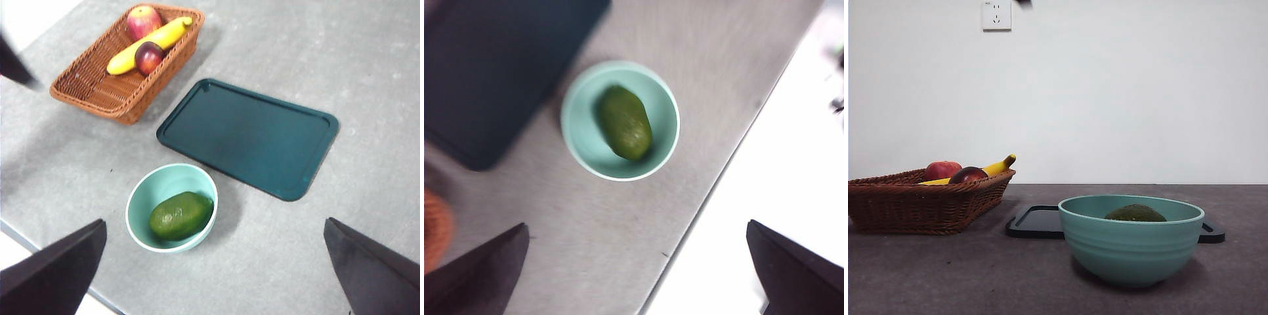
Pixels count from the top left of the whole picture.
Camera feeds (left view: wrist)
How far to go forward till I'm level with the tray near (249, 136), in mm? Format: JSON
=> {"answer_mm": 347}
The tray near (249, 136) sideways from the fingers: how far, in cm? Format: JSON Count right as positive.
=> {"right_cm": 5.5}
